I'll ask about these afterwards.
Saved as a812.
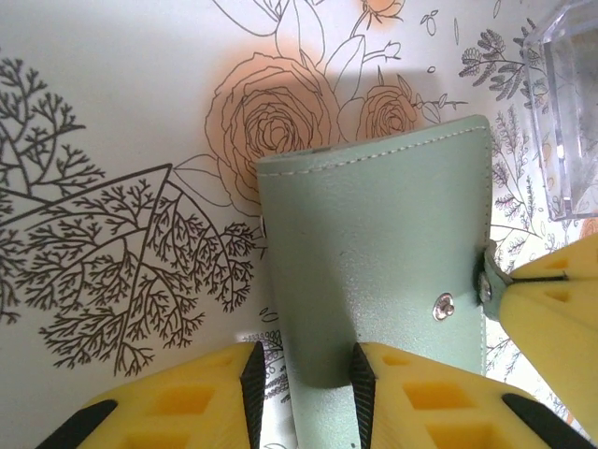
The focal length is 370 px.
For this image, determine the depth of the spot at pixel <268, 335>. 4.1 in.
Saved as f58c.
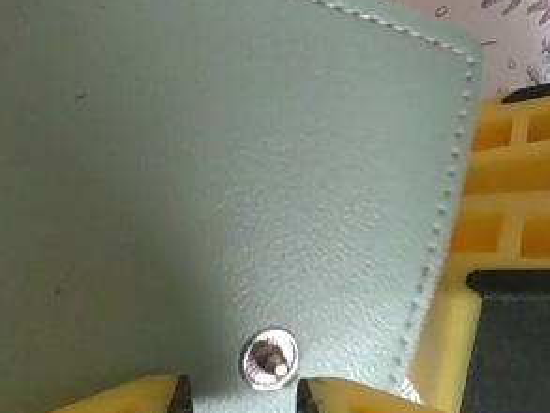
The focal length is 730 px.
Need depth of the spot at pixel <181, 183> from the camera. 3.6 in.
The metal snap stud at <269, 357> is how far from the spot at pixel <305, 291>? 0.4 in.
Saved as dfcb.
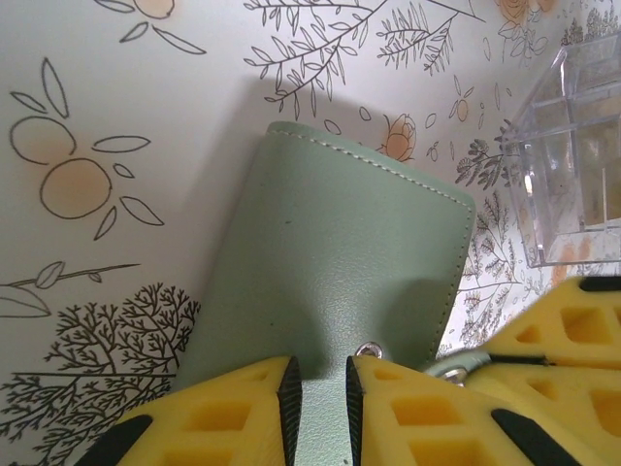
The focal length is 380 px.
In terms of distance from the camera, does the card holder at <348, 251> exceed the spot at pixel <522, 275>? No.
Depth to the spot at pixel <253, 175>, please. 3.6 in.
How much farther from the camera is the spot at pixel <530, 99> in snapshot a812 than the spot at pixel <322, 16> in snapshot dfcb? 2.4 in.
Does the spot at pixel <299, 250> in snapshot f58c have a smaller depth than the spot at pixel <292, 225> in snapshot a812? No.
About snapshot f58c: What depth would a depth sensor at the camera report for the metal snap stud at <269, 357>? 4.1 in.
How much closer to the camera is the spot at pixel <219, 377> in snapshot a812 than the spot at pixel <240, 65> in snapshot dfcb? 0.9 in.
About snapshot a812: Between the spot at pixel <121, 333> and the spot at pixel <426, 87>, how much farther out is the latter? 1.8 in.
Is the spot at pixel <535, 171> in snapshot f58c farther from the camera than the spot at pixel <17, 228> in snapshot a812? Yes.
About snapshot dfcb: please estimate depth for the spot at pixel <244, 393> 2.8 in.
